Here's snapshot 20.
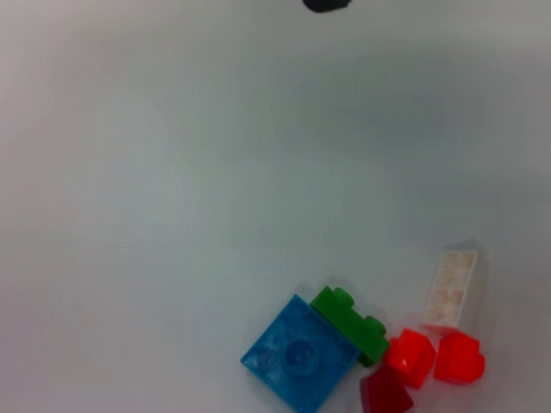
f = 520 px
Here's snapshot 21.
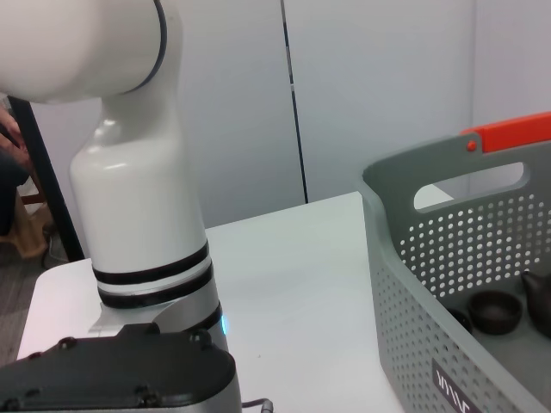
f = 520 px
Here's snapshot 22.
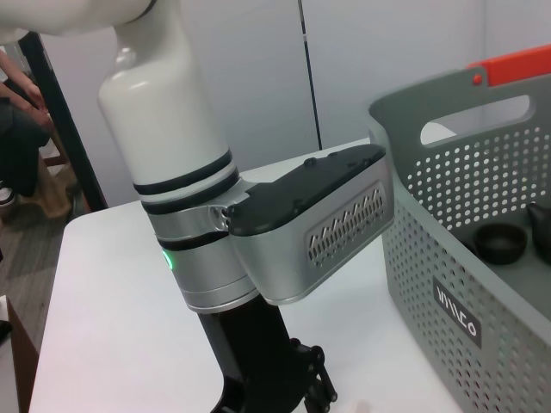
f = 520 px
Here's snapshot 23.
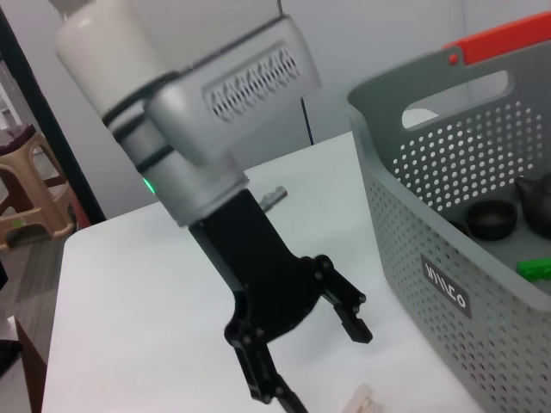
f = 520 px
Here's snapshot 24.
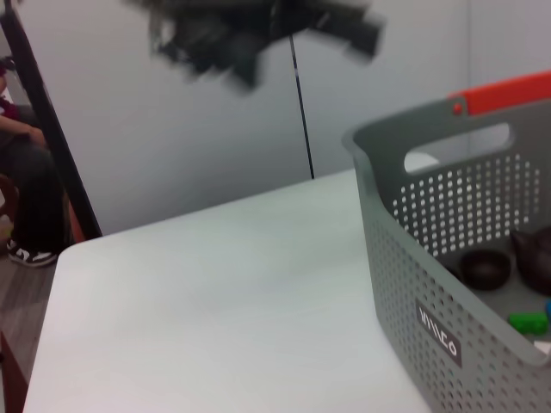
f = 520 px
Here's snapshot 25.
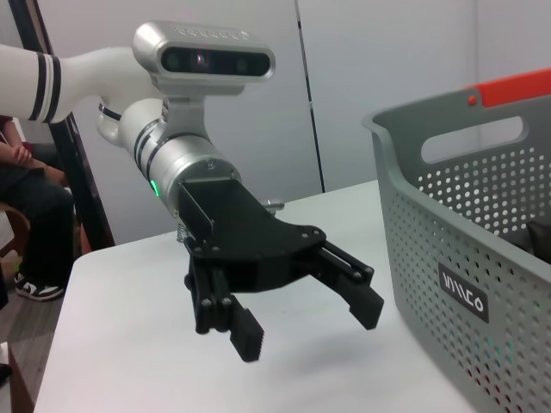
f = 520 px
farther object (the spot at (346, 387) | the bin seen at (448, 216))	The spot at (346, 387)
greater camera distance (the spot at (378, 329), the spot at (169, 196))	The spot at (378, 329)
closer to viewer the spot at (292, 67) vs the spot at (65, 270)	The spot at (292, 67)
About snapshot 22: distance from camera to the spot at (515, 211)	537 mm
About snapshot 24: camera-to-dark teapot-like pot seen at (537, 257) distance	499 mm
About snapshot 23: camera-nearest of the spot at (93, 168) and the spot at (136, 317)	The spot at (136, 317)
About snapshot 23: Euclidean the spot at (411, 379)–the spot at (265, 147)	593 mm
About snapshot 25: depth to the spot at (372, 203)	773 mm
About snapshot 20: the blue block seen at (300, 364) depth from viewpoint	189 mm
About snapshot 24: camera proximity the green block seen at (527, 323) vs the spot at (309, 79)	The green block seen at (527, 323)
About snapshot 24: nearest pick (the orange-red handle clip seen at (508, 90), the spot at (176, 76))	The orange-red handle clip seen at (508, 90)
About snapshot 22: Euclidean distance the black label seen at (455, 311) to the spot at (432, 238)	49 mm
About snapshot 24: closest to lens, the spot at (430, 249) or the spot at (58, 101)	The spot at (430, 249)
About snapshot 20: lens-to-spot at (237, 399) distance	192 mm
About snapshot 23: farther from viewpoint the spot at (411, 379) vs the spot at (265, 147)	The spot at (265, 147)
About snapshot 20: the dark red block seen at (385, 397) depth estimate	189 mm
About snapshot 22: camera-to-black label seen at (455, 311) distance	342 mm
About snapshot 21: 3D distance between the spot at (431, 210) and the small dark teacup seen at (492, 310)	126 mm
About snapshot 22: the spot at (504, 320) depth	285 mm
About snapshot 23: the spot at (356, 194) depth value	667 mm
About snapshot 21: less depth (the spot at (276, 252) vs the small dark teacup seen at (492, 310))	The small dark teacup seen at (492, 310)
